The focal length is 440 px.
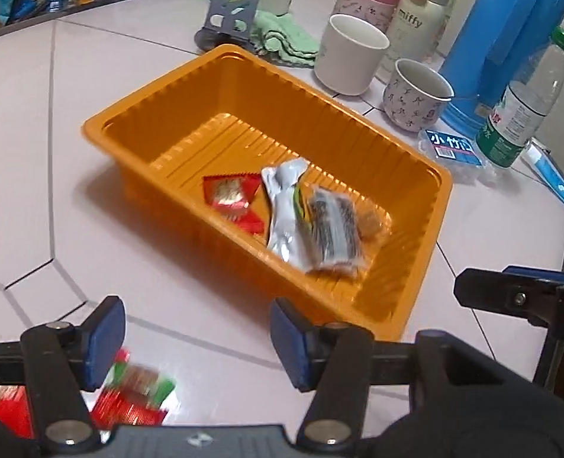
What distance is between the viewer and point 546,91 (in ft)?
1.441

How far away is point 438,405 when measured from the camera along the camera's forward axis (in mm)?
69

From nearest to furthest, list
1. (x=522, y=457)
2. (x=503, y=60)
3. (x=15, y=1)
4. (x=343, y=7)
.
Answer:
(x=522, y=457) → (x=503, y=60) → (x=343, y=7) → (x=15, y=1)

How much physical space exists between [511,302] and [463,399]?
14.5 cm

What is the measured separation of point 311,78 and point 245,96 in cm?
15.6

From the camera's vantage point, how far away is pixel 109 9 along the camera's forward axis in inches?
21.63

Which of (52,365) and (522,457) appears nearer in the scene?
(522,457)

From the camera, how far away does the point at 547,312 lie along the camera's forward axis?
16.7cm

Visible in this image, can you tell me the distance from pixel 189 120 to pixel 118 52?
0.170 meters

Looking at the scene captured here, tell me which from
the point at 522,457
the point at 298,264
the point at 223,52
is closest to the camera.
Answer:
the point at 522,457

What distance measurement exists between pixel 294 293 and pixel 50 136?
0.271m

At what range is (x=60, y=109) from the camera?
1.303ft

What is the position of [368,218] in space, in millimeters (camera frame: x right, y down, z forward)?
(80, -9, 403)

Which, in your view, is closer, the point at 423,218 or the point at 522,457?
the point at 522,457

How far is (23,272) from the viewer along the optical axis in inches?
11.32

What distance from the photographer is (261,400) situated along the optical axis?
11.60 inches

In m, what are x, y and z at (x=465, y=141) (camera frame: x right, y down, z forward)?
(0.245, -0.108, 0.538)

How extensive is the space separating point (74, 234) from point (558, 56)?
1.774ft

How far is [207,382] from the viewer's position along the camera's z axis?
0.290 m

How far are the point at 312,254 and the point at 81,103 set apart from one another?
0.920 ft

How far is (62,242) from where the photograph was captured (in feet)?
1.029

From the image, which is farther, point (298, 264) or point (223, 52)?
point (223, 52)

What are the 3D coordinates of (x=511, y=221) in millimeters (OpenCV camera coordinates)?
(304, -4, 524)
